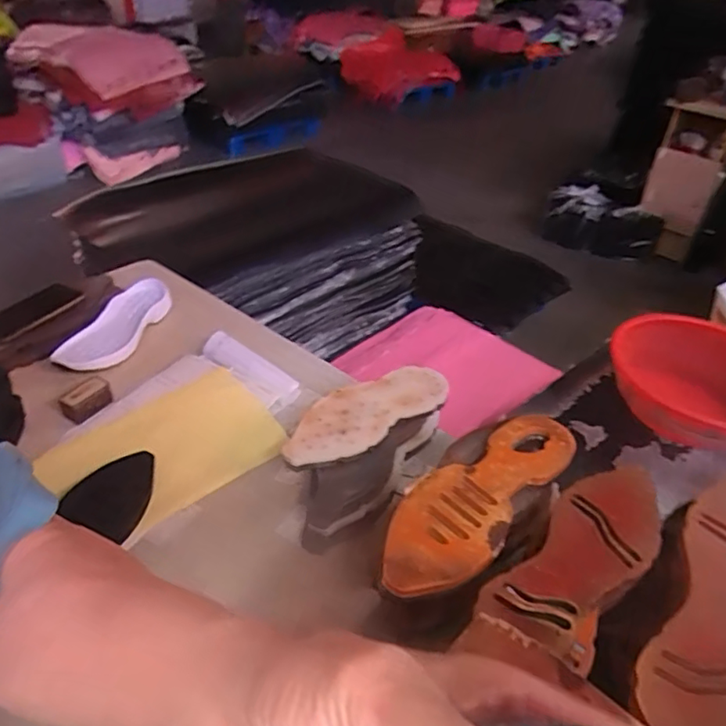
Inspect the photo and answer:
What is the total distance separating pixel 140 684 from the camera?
0.222 meters

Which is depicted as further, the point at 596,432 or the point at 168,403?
the point at 596,432

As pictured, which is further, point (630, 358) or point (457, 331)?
point (457, 331)

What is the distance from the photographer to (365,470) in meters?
0.681

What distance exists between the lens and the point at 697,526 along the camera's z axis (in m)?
0.570

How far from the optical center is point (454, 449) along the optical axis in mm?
678

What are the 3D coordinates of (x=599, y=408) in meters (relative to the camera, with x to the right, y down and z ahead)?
(0.567, 0.110, 1.380)

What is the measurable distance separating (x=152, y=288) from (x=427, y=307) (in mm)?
1122

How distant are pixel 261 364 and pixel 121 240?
1029mm

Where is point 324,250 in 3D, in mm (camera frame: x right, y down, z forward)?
(-113, -327, 1677)

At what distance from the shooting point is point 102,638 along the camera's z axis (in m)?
0.245

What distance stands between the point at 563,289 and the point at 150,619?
228.7 centimetres

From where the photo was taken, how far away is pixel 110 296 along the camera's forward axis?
1056 millimetres

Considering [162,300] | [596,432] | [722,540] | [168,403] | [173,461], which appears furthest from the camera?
[596,432]

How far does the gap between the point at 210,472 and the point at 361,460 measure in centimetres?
22.0

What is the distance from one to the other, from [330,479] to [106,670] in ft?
1.439

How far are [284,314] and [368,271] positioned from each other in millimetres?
329

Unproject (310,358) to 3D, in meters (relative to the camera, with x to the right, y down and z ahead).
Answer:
(-0.089, -0.007, 0.985)

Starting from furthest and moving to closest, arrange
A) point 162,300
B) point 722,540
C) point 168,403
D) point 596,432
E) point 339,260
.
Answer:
1. point 339,260
2. point 596,432
3. point 162,300
4. point 168,403
5. point 722,540

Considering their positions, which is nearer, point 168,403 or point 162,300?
point 168,403

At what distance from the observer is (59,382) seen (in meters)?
0.916

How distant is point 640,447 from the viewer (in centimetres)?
126.1

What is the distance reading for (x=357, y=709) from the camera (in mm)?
150
